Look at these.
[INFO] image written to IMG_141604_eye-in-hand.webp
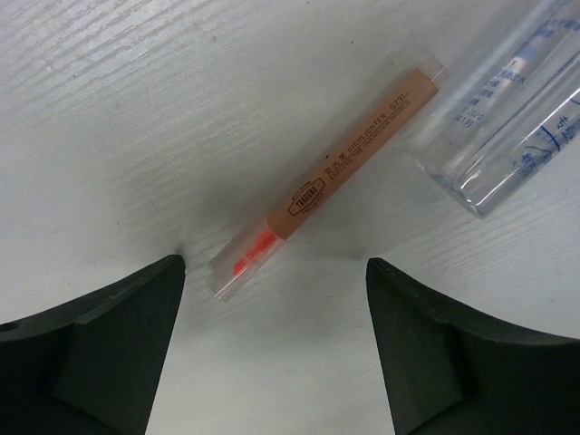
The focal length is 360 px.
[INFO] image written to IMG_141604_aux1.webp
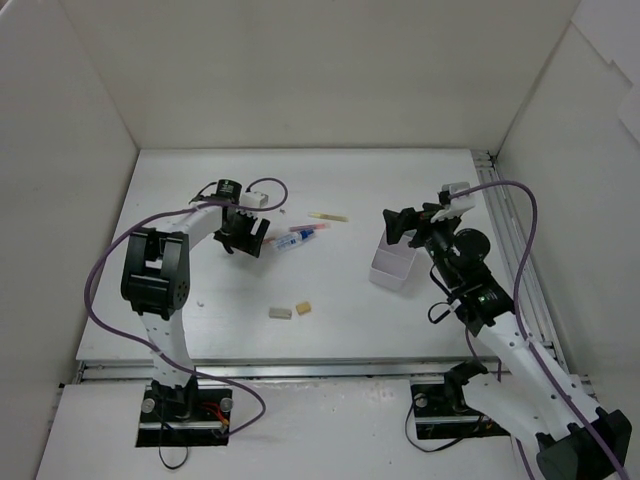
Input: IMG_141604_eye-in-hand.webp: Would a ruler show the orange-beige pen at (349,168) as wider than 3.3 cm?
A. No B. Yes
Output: A.
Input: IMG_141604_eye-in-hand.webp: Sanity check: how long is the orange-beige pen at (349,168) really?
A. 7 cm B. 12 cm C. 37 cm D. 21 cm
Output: B.
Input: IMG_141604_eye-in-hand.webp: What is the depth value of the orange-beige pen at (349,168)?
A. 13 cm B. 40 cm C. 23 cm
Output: A.
